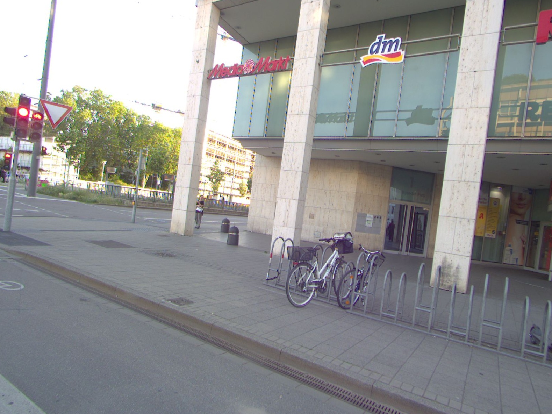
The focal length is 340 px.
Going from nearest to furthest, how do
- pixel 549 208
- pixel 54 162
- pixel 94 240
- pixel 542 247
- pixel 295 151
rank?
pixel 94 240 < pixel 295 151 < pixel 549 208 < pixel 542 247 < pixel 54 162

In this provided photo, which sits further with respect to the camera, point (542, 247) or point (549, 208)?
point (542, 247)

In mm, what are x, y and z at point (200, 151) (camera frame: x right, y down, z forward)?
(-3115, -2217, 14355)

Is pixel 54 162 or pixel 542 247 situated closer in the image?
pixel 542 247

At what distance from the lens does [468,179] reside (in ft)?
28.6

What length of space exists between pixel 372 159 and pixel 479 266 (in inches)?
279

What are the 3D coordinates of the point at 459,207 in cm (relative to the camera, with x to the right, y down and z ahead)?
(473, 1, 881)

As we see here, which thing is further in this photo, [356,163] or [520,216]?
[520,216]

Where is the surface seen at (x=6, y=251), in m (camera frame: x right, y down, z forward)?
(-5.67, 0.91, 7.32)

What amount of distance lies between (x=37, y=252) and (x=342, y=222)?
1277 cm

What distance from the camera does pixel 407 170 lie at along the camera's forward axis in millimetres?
17307

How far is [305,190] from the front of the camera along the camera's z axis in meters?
11.6

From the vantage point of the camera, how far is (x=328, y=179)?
17488 mm

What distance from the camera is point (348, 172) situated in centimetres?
1699

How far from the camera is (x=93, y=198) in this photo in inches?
1070

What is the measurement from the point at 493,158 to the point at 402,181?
925cm

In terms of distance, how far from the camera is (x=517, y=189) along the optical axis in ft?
59.0

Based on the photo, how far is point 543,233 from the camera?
17.3 meters

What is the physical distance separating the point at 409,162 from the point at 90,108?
265 ft

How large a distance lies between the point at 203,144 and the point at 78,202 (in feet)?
52.3

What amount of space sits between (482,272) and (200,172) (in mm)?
12066

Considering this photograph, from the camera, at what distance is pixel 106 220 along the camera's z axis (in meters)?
16.8

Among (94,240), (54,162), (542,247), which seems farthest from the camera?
(54,162)
